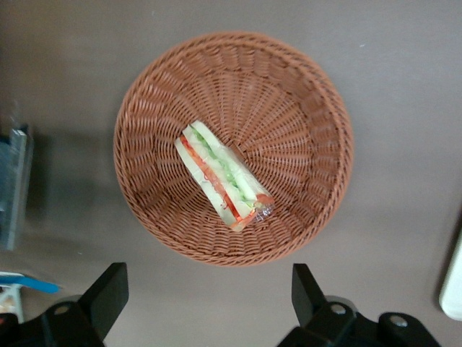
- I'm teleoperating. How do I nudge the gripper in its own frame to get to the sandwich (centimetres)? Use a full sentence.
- Move the gripper 0 centimetres right, 3 centimetres up and 15 centimetres forward.
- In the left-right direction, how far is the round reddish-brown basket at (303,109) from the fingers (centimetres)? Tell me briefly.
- 10 centimetres right or so.
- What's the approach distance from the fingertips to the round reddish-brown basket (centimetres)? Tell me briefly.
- That'd be 21 centimetres.
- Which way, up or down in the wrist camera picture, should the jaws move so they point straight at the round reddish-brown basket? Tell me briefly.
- Up, in the camera frame.
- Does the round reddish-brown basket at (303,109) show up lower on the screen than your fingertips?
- No.
